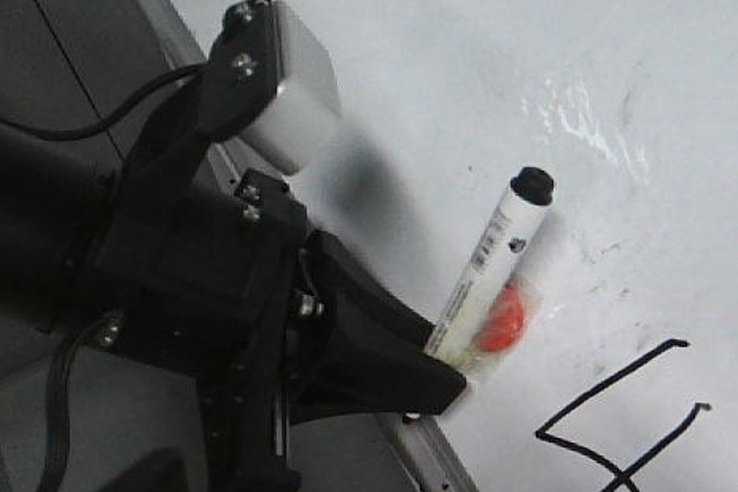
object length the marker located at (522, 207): 8 centimeters.
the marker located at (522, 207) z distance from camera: 27 centimeters.
